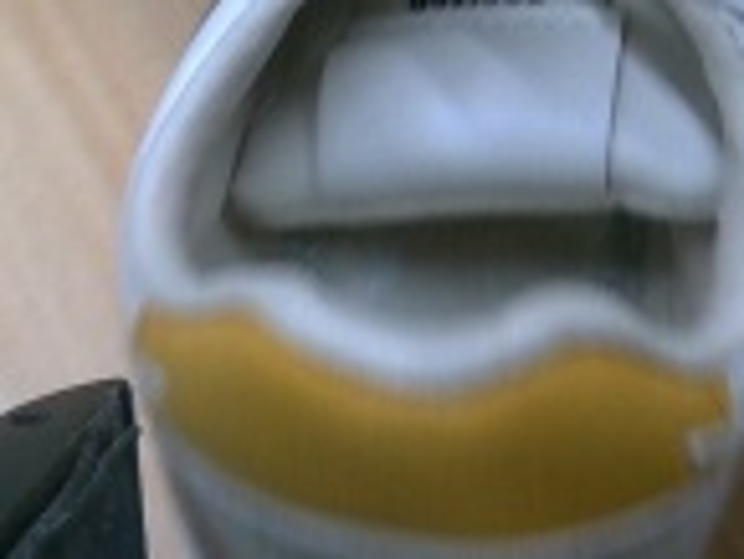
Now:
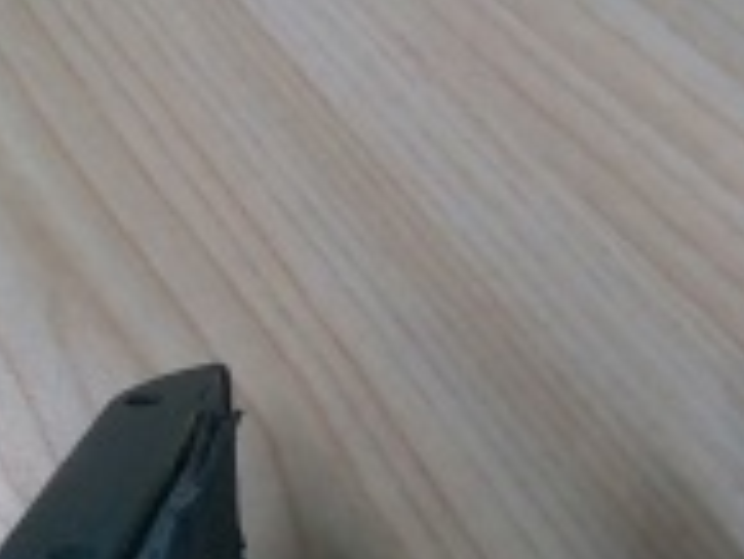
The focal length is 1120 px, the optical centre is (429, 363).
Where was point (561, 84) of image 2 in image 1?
out of view
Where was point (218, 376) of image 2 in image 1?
on the gripper
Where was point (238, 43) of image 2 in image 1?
out of view
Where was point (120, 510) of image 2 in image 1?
on the gripper
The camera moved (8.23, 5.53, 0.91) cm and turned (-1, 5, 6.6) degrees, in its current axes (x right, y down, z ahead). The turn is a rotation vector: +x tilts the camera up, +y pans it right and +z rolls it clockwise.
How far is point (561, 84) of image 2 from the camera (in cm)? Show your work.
In image 1: out of view, so can't triangulate
Depth by eye: about 14.1 cm
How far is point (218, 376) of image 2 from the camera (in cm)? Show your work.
In image 1: it moves with the camera, so can't triangulate
Depth by eye: about 9.3 cm
